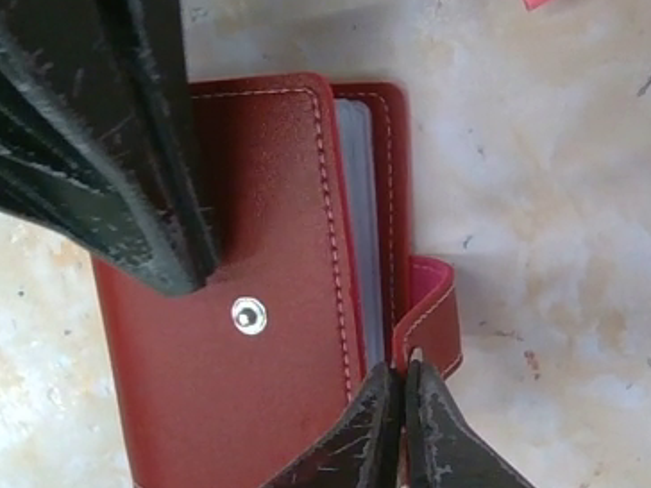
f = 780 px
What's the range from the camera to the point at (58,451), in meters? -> Along the camera's viewing axis, the point at (58,451) is 0.238m out.
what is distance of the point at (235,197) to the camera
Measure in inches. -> The point at (235,197) lies at roughly 6.6in from the camera.
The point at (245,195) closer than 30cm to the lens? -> yes
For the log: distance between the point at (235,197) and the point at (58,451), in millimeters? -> The segment joining the point at (235,197) and the point at (58,451) has a length of 117mm.
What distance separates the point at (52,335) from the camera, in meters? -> The estimated depth of the point at (52,335) from the camera is 0.227m.
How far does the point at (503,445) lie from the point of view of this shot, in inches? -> From the lens, the point at (503,445) is about 7.7in away.
